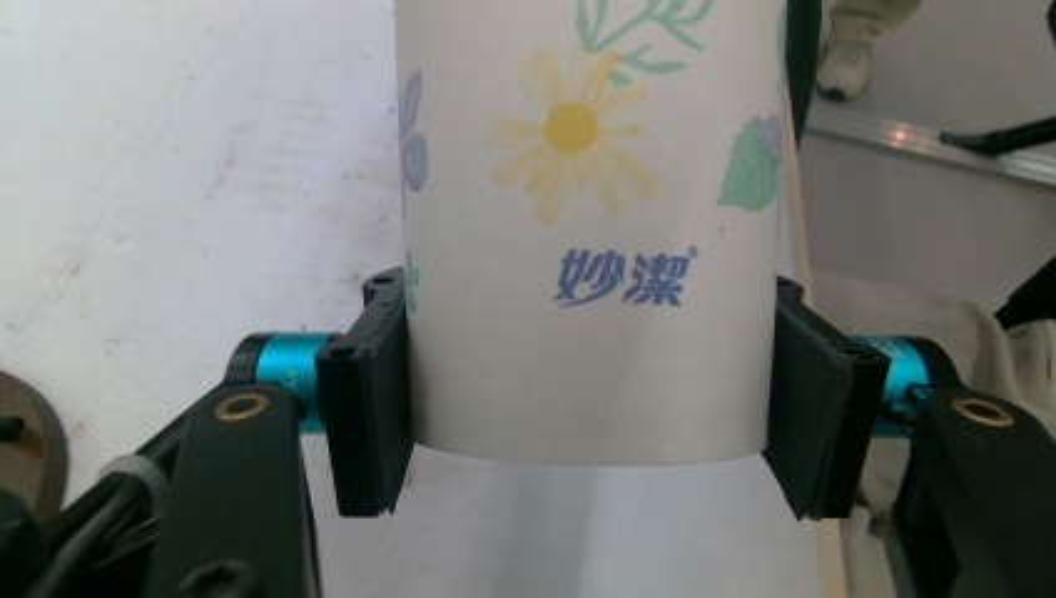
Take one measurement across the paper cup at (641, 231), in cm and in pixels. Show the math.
Actual size ≈ 4.5 cm
Endpoints: (407, 231), (775, 231)
Size in the image = 775 - 407 = 368 px
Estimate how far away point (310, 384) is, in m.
0.070
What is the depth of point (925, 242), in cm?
115.2
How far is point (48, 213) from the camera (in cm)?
22.8
